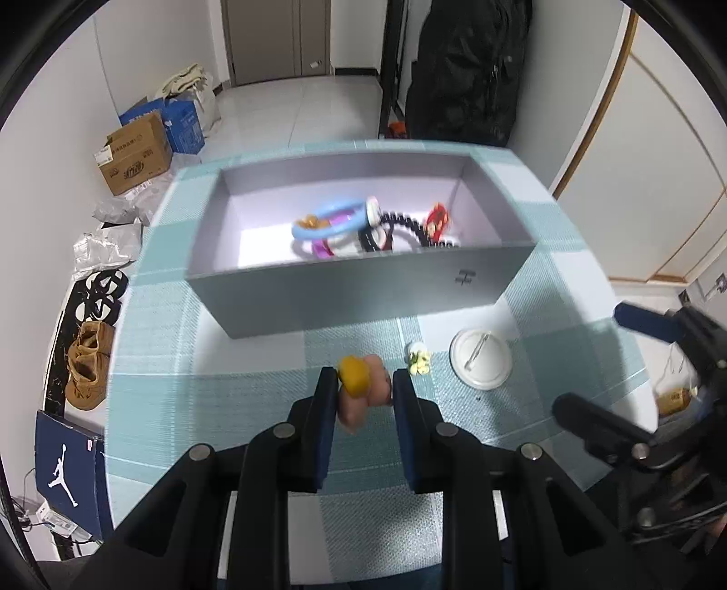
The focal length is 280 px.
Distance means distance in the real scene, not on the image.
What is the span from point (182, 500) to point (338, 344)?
0.125 m

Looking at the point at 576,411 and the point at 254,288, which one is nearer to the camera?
the point at 576,411

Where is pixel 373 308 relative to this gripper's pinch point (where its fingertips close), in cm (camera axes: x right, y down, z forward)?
(0.6, -3.5, 2.6)

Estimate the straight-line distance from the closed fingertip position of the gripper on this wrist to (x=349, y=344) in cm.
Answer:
3.7

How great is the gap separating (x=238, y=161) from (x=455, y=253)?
0.269 metres

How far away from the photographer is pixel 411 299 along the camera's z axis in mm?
155

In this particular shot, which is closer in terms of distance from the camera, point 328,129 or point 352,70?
point 328,129

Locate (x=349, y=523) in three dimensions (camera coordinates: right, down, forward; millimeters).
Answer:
(-7, 109, 112)

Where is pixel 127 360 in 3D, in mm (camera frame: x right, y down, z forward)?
(-166, 36, 143)

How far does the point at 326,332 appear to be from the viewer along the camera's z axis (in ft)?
0.548

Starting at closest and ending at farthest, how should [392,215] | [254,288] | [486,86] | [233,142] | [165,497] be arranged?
[165,497] → [254,288] → [392,215] → [486,86] → [233,142]

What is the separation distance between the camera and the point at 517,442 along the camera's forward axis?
135 mm

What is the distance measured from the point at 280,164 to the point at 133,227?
948mm

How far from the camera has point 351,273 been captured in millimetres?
125

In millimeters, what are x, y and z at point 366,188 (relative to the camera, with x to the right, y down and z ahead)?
(3, -89, 193)

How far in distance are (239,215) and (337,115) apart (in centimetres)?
141.7

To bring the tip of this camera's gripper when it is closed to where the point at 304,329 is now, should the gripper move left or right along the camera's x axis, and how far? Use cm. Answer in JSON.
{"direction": "left", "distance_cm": 3.5}

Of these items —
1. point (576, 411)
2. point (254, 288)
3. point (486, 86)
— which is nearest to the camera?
point (576, 411)

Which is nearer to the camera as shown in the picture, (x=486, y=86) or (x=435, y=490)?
(x=435, y=490)

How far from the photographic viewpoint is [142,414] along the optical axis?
0.419ft

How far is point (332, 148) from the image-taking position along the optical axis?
0.913 ft

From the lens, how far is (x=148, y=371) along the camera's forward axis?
14.2 centimetres

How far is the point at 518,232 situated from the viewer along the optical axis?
0.142 m

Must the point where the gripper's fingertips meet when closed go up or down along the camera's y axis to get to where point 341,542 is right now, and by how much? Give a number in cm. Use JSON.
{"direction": "down", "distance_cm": 8.4}

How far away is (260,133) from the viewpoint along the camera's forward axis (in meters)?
1.106

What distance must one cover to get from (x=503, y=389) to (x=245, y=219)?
217mm

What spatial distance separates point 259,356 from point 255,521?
0.393 feet
